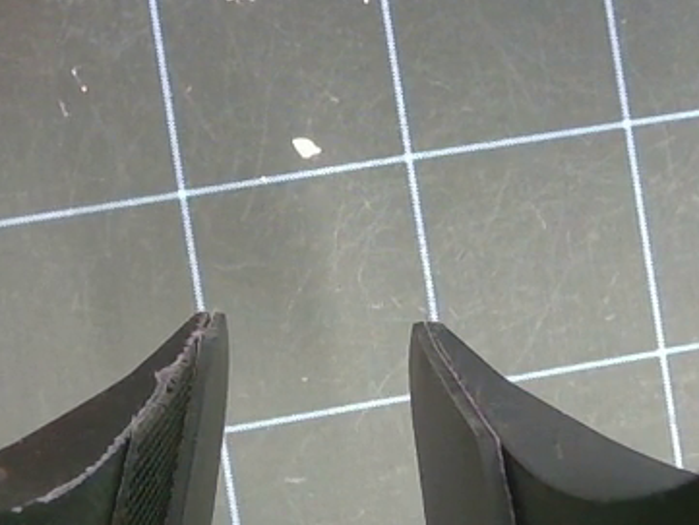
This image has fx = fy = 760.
**Question:** Camera distance of point (101, 483)? Roughly is fine.
**Answer:** roughly 71 millimetres

**Question:** distance from point (394, 260) to point (361, 217)? Roughly is fine.
**Answer:** roughly 25 millimetres

**Question:** i need the depth for point (322, 159)
Roughly is fine.
**Answer:** roughly 346 millimetres

**Question:** Tell me how far into the scene point (231, 49) sits, measured from the camera. Roughly is fine.
**Answer:** roughly 341 millimetres

**Question:** I want to know how far point (361, 217) is from the camera. Roughly is fine.
**Answer:** roughly 348 millimetres

**Question:** Find the depth of point (622, 376). Roughly is fine.
**Answer:** roughly 359 millimetres

**Question:** Can you measure point (322, 159) to point (76, 111)? Roughly is fine.
**Answer:** roughly 113 millimetres

